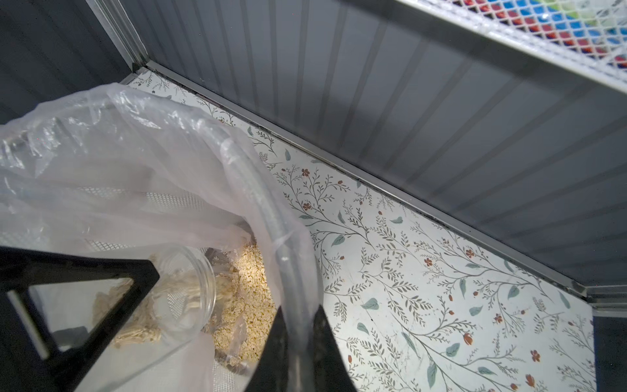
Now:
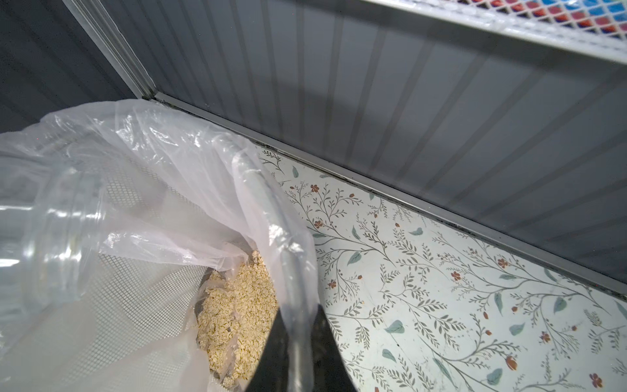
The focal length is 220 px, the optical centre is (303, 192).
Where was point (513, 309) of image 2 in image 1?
[474, 293]
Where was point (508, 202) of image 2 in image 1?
[479, 198]
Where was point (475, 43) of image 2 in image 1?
[465, 47]
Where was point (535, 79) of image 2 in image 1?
[512, 86]
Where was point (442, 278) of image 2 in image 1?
[416, 263]
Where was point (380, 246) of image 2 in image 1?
[363, 231]
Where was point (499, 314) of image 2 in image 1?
[462, 297]
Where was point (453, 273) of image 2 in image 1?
[426, 260]
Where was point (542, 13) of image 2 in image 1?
[519, 22]
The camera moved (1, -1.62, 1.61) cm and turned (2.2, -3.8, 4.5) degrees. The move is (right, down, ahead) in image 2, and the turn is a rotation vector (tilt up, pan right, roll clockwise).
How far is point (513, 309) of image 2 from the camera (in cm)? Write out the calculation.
Match in image 1: (474, 293)
Lens distortion: small, but non-square pixels can throw off triangulation
Depth: about 37.3 cm
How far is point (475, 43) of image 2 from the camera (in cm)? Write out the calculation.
Match in image 1: (465, 47)
Lens distortion: small, but non-square pixels can throw off triangulation
Depth: about 23.0 cm
